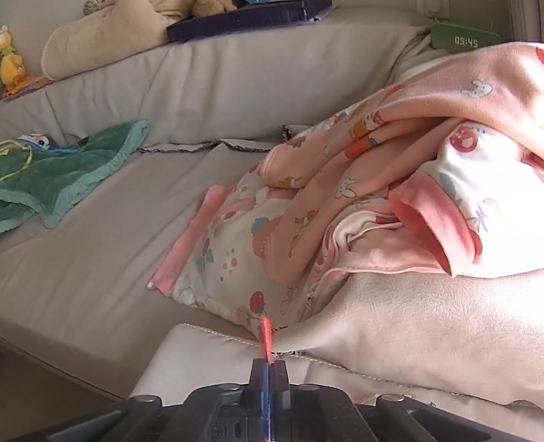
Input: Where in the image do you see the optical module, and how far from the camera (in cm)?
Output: There isn't an optical module in this view.
